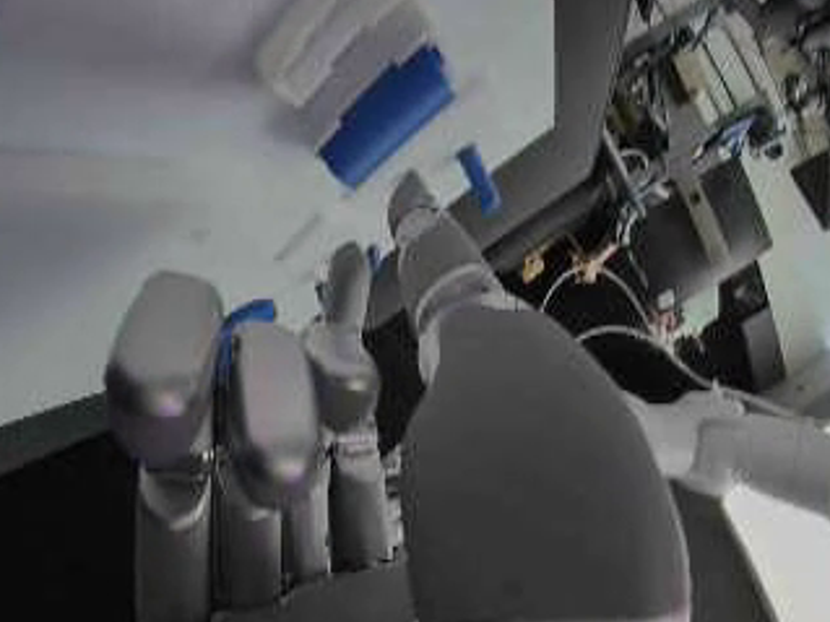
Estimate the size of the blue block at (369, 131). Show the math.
Physical size ≈ 6.1 cm
Endpoints: (328, 169), (443, 64)
Apparent size = √((443 - 328)² + (169 - 64)²) = 156 px
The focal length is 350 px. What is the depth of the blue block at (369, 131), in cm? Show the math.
Distance = focal length × physical size / apparent size = 350 × 6.1 / 156 = 13.7 cm
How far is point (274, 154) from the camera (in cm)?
15.7
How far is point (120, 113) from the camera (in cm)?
8.7
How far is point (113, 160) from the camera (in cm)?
10.0
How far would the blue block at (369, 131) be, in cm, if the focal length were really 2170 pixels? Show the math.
Distance = focal length × physical size / apparent size = 2170 × 6.1 / 156 = 84.9 cm
